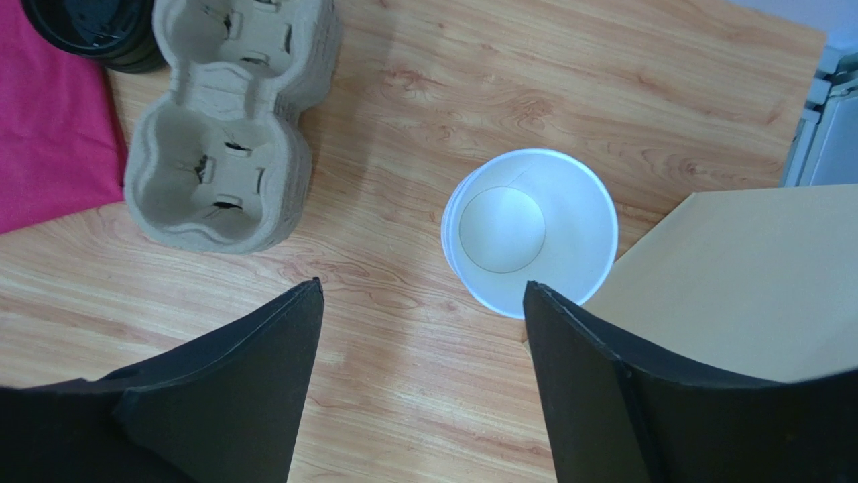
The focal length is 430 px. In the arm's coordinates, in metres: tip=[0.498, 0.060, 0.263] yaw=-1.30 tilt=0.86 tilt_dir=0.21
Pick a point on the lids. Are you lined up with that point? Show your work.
Lids: at (100, 27)
Going straight down, the gripper lands at: (408, 253)
Error right in the image ≈ -0.234 m
Error up in the image ≈ 0.178 m
Image right, in the arm's axes = (cos(yaw), sin(yaw)) = (cos(-1.30), sin(-1.30)) = (0.267, -0.964)
Image up, in the arm's axes = (-sin(yaw), cos(yaw)) = (0.964, 0.267)
Move = error right × image right + error up × image up = -0.234 × (0.267, -0.964) + 0.178 × (0.964, 0.267) = (0.109, 0.273) m
Goal = tip + move = (0.498, 0.060) + (0.109, 0.273) = (0.607, 0.333) m
Distance to move = √(0.109² + 0.273²) = 0.294 m
Lined up (within 0.02 m)? 0.294 ≥ 0.02, so no
